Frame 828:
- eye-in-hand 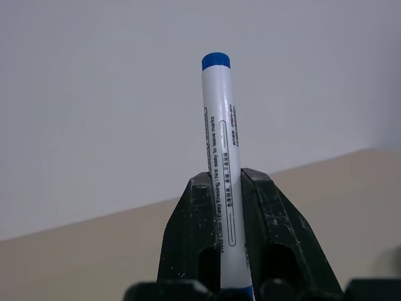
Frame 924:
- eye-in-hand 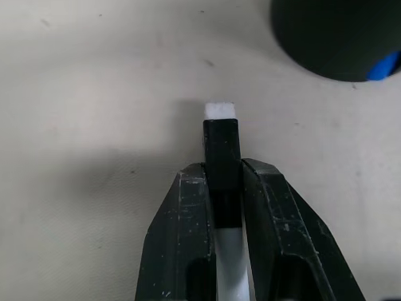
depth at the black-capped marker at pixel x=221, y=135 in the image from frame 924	9.8 cm
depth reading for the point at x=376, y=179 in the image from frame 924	11.3 cm
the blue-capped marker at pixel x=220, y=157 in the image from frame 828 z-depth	9.0 cm
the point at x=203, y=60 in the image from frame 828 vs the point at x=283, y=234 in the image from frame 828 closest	the point at x=283, y=234 in the image from frame 828
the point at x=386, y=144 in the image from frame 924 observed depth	11.7 cm
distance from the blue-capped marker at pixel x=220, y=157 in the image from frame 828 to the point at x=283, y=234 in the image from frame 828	3.7 cm
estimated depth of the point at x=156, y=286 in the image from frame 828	4.9 cm
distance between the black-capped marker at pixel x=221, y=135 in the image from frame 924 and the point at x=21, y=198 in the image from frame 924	7.3 cm
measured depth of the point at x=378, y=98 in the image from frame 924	12.2 cm
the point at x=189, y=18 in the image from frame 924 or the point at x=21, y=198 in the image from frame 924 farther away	the point at x=189, y=18 in the image from frame 924
